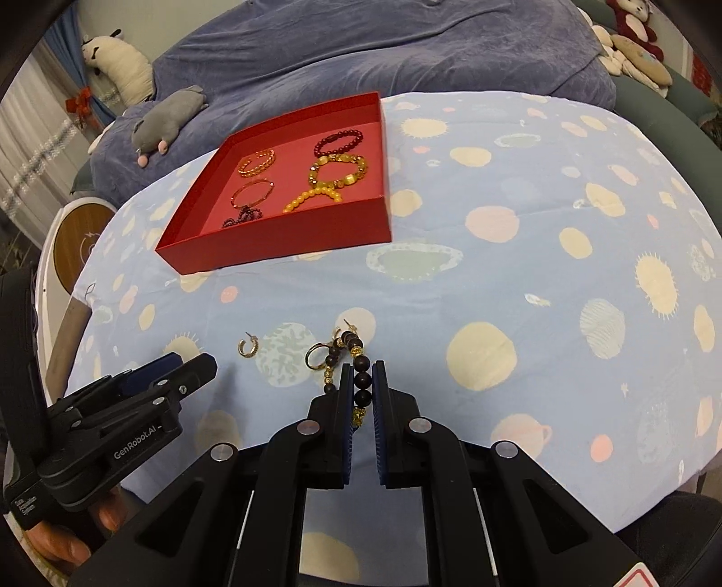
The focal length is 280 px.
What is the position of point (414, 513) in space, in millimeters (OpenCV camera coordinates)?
(30, 122, 128)

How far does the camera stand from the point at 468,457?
6.6 centimetres

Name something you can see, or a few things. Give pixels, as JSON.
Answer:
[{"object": "red bow", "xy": [82, 96]}, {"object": "cream plush toy", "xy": [120, 60]}]

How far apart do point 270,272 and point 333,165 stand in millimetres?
155

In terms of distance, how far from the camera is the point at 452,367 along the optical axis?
16.7cm

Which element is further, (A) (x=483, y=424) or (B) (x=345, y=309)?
(B) (x=345, y=309)

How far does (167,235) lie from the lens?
24.8 centimetres

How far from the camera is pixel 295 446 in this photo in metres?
0.066

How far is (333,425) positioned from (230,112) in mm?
1103

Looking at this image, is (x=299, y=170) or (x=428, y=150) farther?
(x=299, y=170)

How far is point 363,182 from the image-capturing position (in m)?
0.270

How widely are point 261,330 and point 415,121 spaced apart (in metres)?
0.328

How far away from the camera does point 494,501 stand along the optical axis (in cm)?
5.2

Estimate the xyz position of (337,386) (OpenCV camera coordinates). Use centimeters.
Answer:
(-1.7, 5.4, 17.7)

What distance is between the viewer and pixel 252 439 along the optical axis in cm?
17.1

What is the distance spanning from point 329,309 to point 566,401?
0.179 metres

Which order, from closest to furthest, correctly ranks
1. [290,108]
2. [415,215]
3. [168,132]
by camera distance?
[415,215] → [290,108] → [168,132]

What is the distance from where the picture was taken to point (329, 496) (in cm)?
14.3
